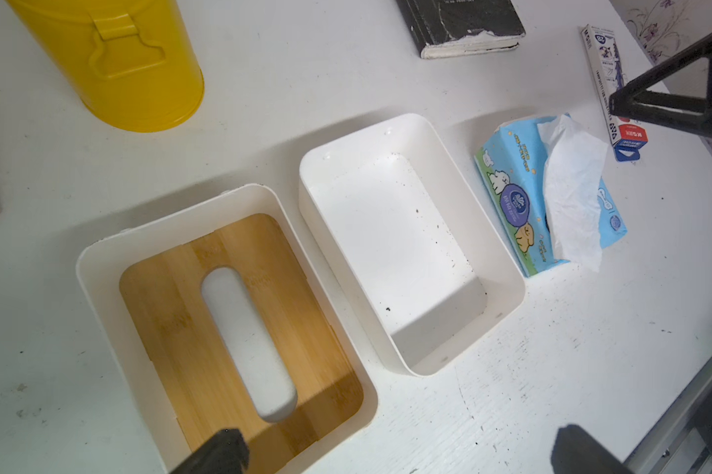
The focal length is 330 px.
Question: Forward gap along the approach axis between gripper tips and the tissue box at pixel (405, 239) (inches)?
Answer: Roughly 8.9 in ahead of the tips.

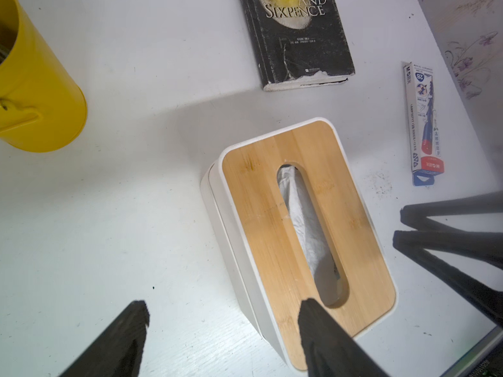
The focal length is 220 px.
Question: Forward gap along the approach axis between gripper tips and the tissue paper at pixel (305, 223) (inches)?
Answer: Roughly 4.5 in ahead of the tips.

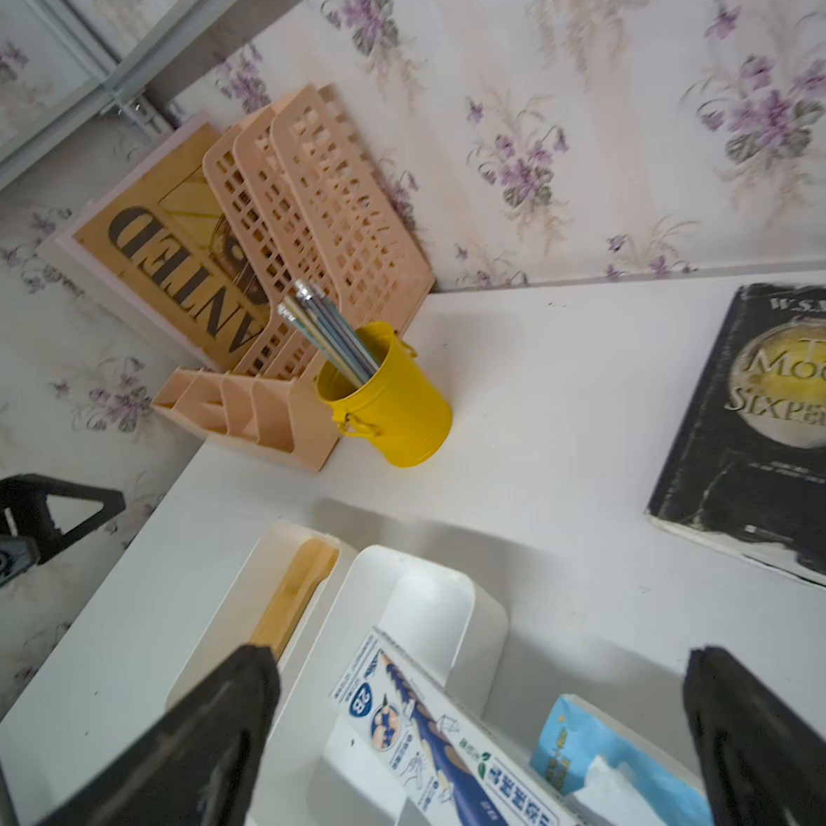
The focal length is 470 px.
Question: Forward gap along the approach axis between gripper tips and the pack at pixel (578, 742) (inches)?
Answer: Roughly 3.4 in ahead of the tips.

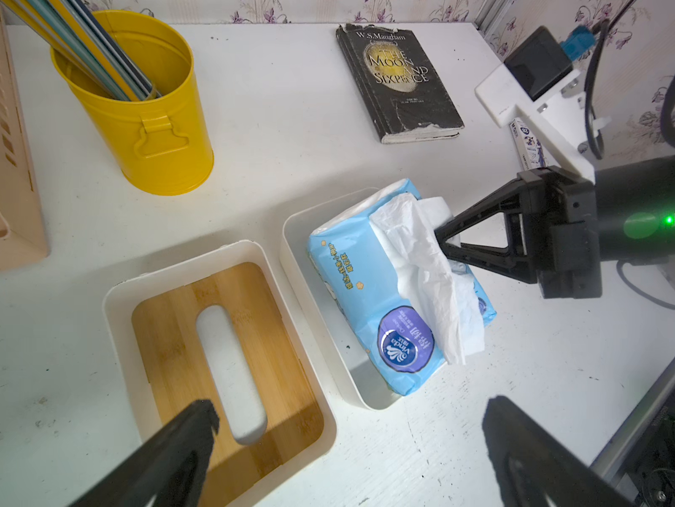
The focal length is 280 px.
Question: Forward gap along the approach axis between gripper tips and the bamboo-topped lid at pixel (171, 328) (inches)?
Answer: Roughly 5.2 in ahead of the tips.

